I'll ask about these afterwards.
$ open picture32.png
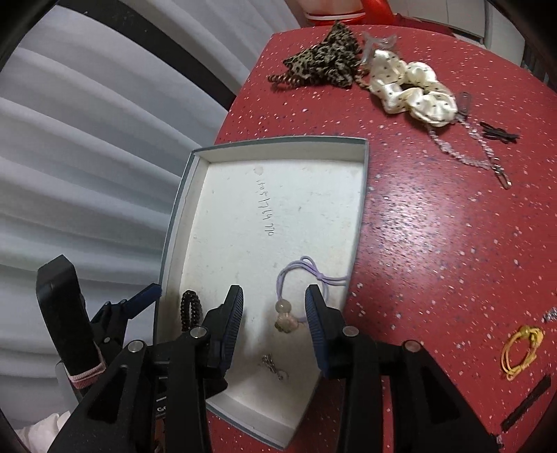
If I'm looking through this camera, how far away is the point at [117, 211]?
30.5 cm
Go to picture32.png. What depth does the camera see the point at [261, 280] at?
20.2 cm
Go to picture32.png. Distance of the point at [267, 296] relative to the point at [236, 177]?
13.7 cm
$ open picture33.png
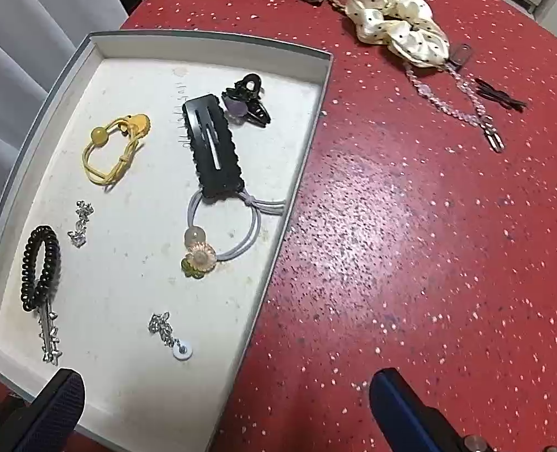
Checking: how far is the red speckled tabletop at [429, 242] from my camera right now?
21.7 cm
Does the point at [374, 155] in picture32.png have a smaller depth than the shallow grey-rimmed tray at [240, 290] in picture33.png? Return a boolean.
True
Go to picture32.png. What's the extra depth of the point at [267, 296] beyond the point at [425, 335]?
7.0 cm
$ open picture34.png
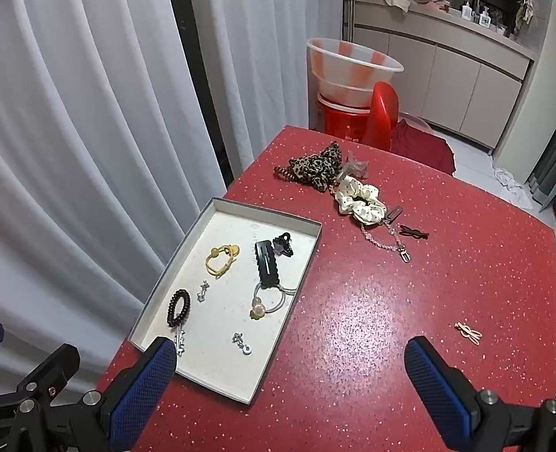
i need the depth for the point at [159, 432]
27.5 cm
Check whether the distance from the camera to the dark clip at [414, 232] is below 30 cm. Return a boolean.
False
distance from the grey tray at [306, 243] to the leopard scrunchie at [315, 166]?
16.7 cm
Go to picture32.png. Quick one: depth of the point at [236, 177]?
24.1 cm
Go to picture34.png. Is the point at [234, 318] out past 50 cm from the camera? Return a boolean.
False
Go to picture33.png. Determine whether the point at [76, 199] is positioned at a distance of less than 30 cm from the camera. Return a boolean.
True
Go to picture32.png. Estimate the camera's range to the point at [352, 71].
18.1 cm
